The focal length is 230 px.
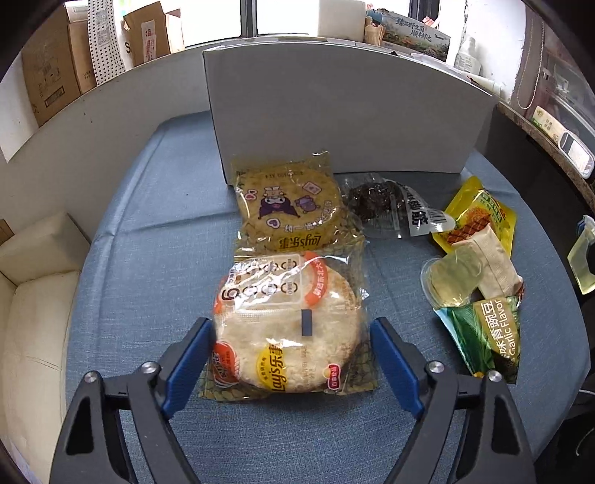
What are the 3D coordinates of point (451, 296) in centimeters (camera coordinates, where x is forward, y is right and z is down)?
(12.4, 10.5, 2.6)

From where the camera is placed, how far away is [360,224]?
0.515 ft

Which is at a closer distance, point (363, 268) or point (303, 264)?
point (303, 264)

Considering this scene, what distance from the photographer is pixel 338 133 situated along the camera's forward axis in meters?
0.165

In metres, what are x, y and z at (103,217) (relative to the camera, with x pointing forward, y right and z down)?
(0.177, -0.201, -0.043)

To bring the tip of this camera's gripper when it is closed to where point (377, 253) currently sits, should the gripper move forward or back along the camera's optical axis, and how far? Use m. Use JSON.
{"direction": "forward", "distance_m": 0.019}

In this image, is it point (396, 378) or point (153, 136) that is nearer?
point (396, 378)

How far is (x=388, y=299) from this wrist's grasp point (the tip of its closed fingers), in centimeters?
6.0

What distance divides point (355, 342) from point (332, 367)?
0.056 feet

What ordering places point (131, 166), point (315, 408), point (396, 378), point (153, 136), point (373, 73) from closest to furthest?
1. point (396, 378)
2. point (315, 408)
3. point (373, 73)
4. point (131, 166)
5. point (153, 136)

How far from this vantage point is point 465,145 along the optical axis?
18.6cm

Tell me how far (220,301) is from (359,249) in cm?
9.2

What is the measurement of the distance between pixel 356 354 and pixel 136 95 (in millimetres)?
493

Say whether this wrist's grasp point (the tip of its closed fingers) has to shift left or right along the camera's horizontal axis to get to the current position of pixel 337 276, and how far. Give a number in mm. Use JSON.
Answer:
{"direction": "right", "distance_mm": 23}

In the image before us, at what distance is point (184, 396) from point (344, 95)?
0.664 ft

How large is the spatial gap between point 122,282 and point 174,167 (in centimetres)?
14.3

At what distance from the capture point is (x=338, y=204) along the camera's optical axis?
0.507 ft

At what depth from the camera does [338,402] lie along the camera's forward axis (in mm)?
98

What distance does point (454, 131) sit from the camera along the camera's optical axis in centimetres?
16.9

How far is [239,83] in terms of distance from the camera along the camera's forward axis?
11.7 cm

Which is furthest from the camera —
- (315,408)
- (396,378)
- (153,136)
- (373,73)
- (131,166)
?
(153,136)

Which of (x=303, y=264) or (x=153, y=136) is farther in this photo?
(x=153, y=136)

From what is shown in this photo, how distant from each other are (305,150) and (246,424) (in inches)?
7.64

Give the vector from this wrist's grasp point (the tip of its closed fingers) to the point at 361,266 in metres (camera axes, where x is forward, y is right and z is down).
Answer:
(0.012, 0.044, -0.029)

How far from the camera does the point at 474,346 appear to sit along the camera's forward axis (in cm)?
9.0

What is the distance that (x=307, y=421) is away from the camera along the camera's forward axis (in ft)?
0.304

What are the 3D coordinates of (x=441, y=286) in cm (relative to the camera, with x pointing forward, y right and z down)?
(12.9, 9.8, 1.9)
